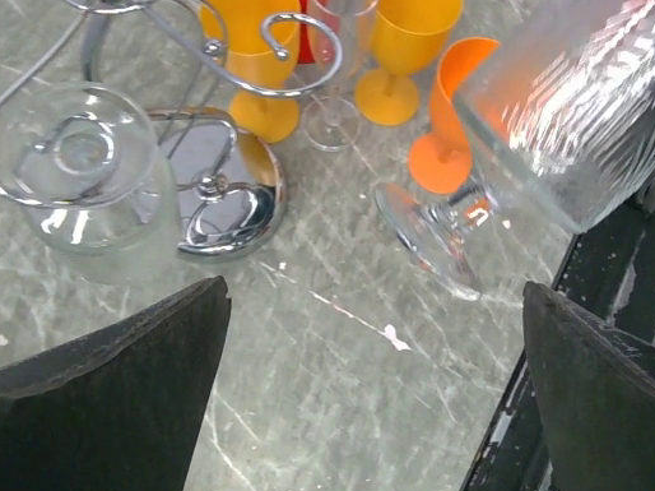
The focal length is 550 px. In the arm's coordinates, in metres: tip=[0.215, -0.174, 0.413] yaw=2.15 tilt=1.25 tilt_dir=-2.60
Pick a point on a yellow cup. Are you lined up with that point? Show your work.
Yellow cup: pixel (421, 5)
Spot straight below the gripper: (331, 393)
Offset right in the picture ≈ 0.063 m
Offset up in the picture ≈ 0.352 m
Picture right, in the arm's axes = (cos(yaw), sin(yaw)) = (cos(2.15), sin(2.15)) = (-0.547, 0.837)
Picture up, in the arm's axes = (-sin(yaw), cos(yaw)) = (-0.837, -0.547)
Move = offset right · picture right + offset up · picture up = 0.063 · (-0.547, 0.837) + 0.352 · (-0.837, -0.547) = (-0.329, -0.140) m
New position = tip + move = (0.215, -0.174) + (-0.329, -0.140) = (-0.114, -0.314) m
Length of the move = √((-0.329)² + (-0.140)²) = 0.358 m
Lined up (within 0.02 m)? 0.358 ≥ 0.02, so no
